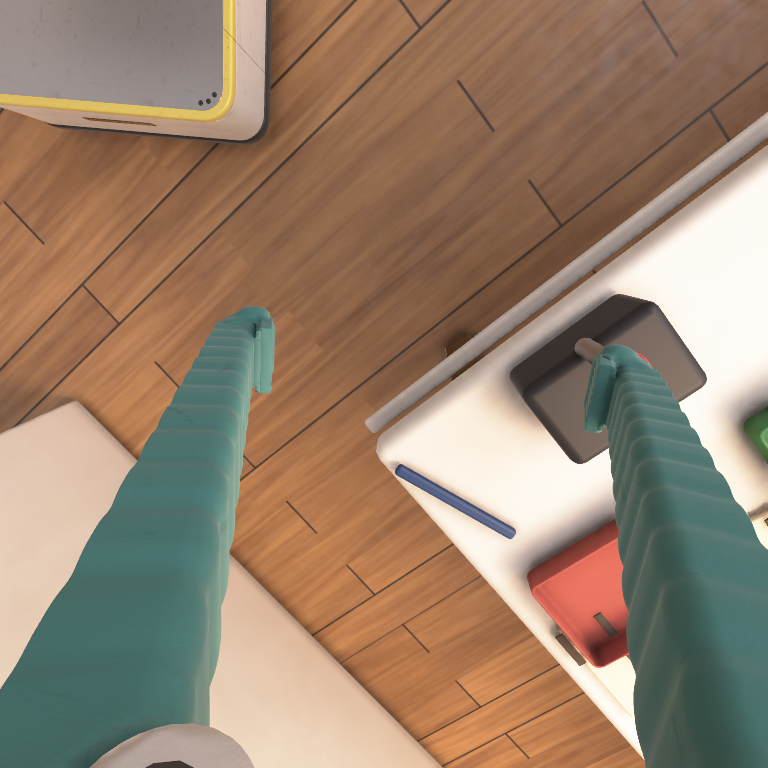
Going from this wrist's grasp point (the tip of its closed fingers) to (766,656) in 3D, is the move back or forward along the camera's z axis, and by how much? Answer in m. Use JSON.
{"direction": "back", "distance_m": 0.229}

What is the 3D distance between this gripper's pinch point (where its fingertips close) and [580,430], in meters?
0.19

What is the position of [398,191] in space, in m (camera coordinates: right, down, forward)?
(0.034, -0.446, 1.118)

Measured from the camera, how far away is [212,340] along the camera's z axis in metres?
0.23

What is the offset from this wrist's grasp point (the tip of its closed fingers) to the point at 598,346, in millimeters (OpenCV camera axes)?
(131, -14, 56)

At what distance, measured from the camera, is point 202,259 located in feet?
3.92

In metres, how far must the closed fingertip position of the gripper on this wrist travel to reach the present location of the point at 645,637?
0.21

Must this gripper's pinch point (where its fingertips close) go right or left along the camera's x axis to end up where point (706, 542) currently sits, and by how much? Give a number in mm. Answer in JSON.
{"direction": "right", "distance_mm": 39}

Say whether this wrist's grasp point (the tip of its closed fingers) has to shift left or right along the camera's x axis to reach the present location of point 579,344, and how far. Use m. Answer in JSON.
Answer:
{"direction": "right", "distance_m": 0.128}

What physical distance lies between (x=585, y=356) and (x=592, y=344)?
0.035 ft

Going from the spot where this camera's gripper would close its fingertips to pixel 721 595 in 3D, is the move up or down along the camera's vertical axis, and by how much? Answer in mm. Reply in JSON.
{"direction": "down", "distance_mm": 51}

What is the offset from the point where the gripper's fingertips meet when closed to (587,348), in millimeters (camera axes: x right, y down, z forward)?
(127, -13, 66)

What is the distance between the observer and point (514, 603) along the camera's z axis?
0.56m

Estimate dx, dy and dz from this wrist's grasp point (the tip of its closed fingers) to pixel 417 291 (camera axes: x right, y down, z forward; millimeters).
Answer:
(54, -212, 876)

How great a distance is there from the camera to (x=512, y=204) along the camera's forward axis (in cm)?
110.7

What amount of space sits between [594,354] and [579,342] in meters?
0.04

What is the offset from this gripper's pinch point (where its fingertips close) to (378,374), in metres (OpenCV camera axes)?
(-0.042, -0.011, 0.942)

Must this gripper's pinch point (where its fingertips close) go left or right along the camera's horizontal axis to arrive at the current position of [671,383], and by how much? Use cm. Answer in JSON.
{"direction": "right", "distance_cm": 20.8}

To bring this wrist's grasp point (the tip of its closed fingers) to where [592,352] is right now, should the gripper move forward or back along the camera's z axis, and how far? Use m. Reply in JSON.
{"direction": "forward", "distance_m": 0.054}
